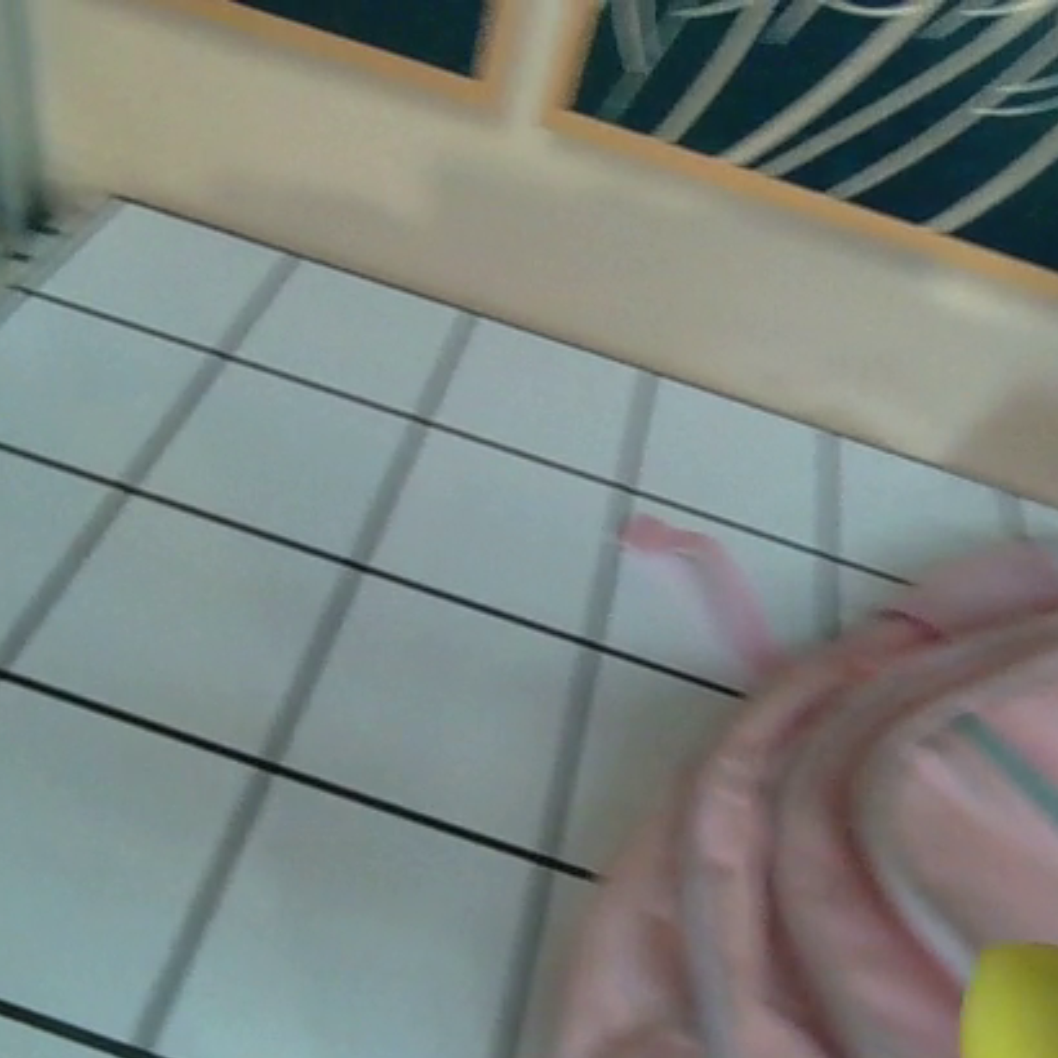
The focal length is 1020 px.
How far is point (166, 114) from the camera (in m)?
0.51
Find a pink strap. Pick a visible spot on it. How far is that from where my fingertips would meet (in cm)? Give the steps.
Where the fingertips would meet: at (454, 997), depth ≈ 9.4 cm
Pink strap: at (728, 594), depth ≈ 44.3 cm
Forward = object depth - fingertip depth = 44.3 - 9.4 = 34.9 cm
Right of the fingertips ≈ 12.4 cm
Down from the fingertips ≈ -4.7 cm
Distance = sqrt(forward^2 + right^2 + down^2) = sqrt(34.9^2 + 12.4^2 + (-4.7)^2) = 37.3 cm
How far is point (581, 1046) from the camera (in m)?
0.27
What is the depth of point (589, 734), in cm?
38.2
